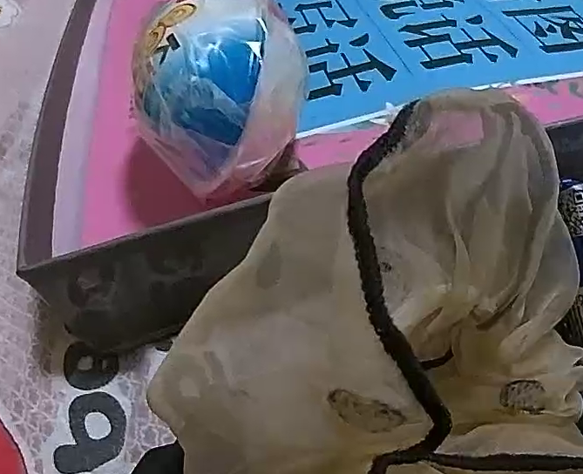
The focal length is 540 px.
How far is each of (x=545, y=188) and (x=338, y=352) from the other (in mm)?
48

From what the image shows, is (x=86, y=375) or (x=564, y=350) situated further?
(x=86, y=375)

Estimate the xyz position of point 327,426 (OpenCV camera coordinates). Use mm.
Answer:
(4, 25, 69)

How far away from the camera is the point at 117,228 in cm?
15.7

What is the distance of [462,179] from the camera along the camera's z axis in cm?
8.0

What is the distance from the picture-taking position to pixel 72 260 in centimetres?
11.3

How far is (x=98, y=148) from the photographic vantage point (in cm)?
18.5

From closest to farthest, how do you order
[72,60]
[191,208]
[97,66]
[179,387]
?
[179,387] → [191,208] → [72,60] → [97,66]

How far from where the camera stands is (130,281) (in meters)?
0.122

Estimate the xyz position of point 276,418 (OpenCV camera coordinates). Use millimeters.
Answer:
(-3, 24, 70)

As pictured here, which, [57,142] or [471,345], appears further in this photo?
[57,142]

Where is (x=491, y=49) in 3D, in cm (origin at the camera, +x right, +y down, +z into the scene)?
(7.5, -7.4, 18.9)

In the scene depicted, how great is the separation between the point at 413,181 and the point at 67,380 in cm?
10.6

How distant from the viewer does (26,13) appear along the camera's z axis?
0.272 meters

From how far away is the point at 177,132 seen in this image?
0.128 metres

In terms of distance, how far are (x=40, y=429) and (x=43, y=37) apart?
8.45 inches

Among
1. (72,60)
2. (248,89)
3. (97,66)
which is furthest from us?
(97,66)

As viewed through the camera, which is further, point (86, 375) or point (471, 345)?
point (86, 375)

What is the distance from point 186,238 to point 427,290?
0.059 meters

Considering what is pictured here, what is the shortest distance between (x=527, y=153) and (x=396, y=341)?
42 millimetres

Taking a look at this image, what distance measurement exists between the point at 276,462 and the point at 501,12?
0.211 metres

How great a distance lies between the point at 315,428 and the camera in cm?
6.9

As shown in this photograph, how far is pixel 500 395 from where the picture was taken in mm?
86
